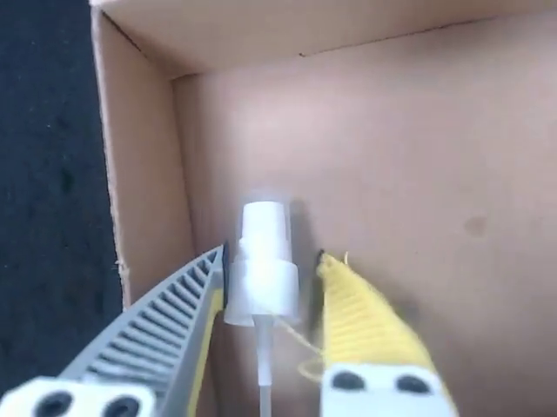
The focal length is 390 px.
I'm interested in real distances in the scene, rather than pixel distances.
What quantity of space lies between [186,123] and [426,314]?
0.369ft

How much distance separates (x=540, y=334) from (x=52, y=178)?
0.599 feet

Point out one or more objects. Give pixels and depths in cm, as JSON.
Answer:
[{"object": "cardboard box", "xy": [392, 130], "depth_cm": 14.3}]

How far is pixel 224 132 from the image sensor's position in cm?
15.2

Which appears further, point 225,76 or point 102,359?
point 225,76

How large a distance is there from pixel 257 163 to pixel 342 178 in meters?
0.03

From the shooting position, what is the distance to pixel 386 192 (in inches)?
5.60

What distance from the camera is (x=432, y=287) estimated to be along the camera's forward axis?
0.454ft

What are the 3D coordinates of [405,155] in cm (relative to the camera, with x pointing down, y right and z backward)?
(-1.7, 4.9, -14.2)

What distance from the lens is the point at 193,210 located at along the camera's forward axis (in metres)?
0.15

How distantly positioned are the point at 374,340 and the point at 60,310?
0.12 m

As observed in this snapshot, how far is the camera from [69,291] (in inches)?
5.83

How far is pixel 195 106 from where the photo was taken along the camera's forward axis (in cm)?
15.4

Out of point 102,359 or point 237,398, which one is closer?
point 102,359

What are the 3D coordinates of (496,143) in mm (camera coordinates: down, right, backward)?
(-21, 79, -138)

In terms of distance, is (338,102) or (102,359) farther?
(338,102)

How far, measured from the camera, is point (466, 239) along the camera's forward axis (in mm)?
138

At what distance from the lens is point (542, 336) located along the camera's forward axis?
132 millimetres
